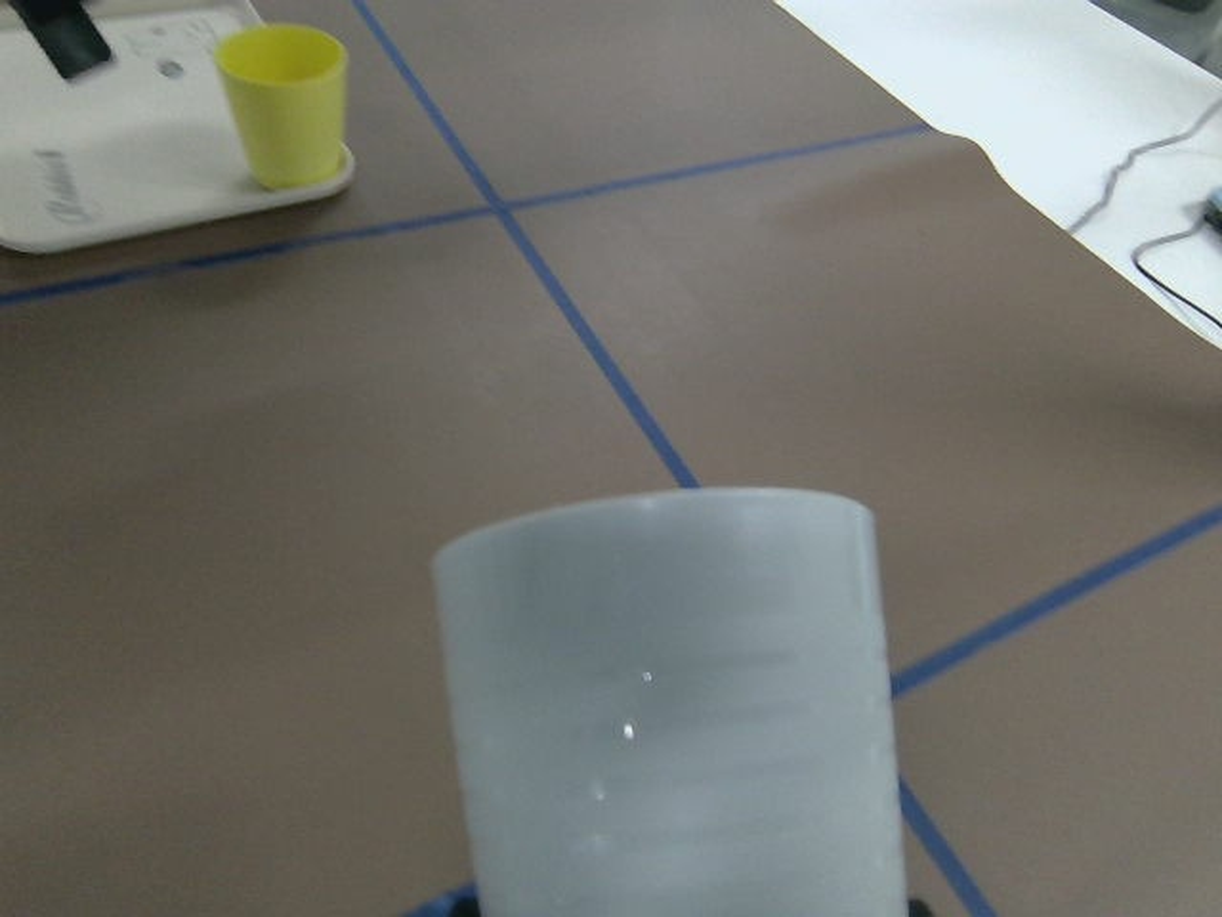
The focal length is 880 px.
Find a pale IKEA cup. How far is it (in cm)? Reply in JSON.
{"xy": [669, 679], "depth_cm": 11.7}
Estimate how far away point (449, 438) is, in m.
0.464
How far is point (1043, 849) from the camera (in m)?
0.364
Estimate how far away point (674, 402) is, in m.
0.503
